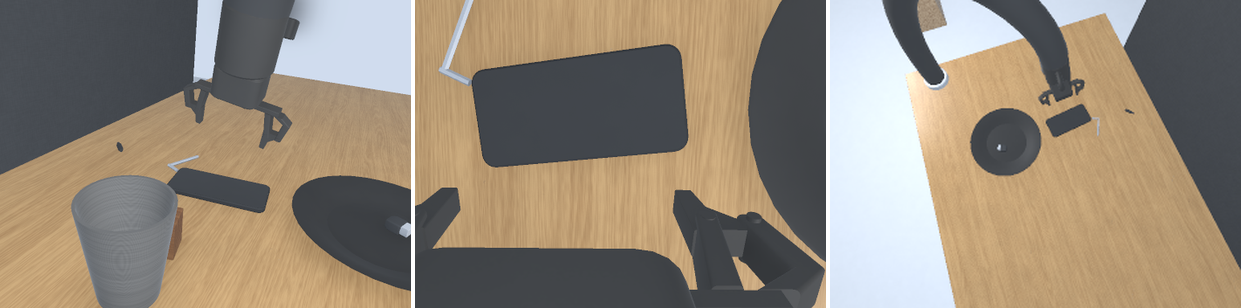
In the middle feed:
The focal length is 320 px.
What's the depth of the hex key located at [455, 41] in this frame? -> It's about 22.8 cm away.
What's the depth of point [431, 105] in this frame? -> It's about 24.2 cm away.
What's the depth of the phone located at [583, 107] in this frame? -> It's about 22.6 cm away.
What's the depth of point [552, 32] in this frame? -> It's about 22.6 cm away.
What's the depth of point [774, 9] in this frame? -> It's about 21.5 cm away.
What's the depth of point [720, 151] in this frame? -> It's about 23.3 cm away.
